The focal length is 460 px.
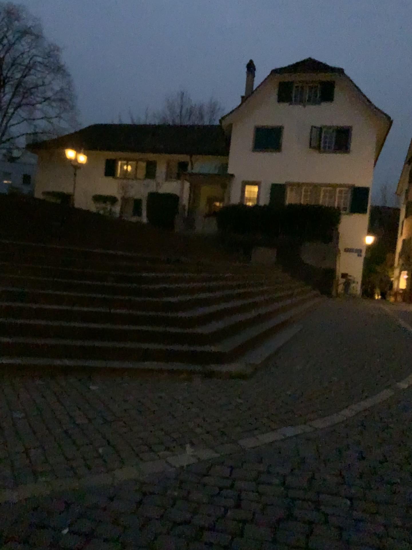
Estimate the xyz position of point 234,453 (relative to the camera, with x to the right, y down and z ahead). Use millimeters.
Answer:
(200, 1281, 3188)

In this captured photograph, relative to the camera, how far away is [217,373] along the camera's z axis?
4992mm

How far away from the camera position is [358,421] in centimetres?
409

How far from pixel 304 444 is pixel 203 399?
1.10 m

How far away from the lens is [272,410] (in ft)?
13.5

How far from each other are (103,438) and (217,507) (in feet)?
3.60

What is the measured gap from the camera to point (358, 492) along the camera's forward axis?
2.77 m

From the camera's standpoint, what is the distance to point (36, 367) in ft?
15.0

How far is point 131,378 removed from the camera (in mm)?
4625

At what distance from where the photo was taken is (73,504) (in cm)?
242

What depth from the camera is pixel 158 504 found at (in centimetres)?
248

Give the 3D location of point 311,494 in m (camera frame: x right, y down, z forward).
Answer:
(0.62, 1.32, 2.69)

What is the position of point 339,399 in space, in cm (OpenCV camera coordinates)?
(135, 131, 461)

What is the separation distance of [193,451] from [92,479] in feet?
2.47

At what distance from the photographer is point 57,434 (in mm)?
3246
